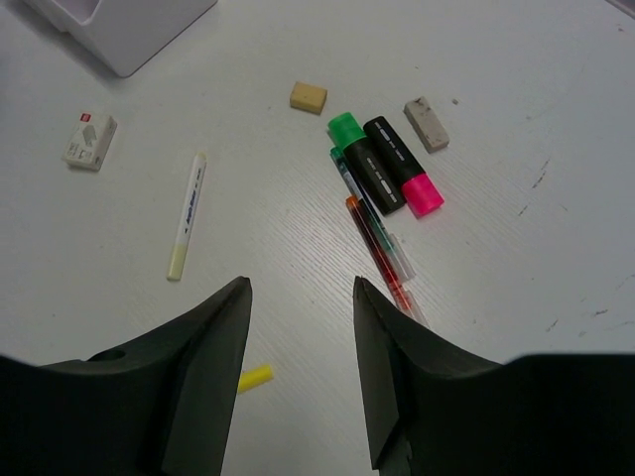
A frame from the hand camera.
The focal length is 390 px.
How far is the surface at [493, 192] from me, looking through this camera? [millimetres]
362 mm.

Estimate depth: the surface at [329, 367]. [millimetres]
320 mm.

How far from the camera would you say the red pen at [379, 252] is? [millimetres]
340 mm.

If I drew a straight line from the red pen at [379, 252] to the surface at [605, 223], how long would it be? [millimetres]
212 mm.

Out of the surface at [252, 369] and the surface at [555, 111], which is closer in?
The surface at [252, 369].

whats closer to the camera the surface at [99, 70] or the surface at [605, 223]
The surface at [605, 223].

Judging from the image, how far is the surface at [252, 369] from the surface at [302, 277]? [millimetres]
87 mm.

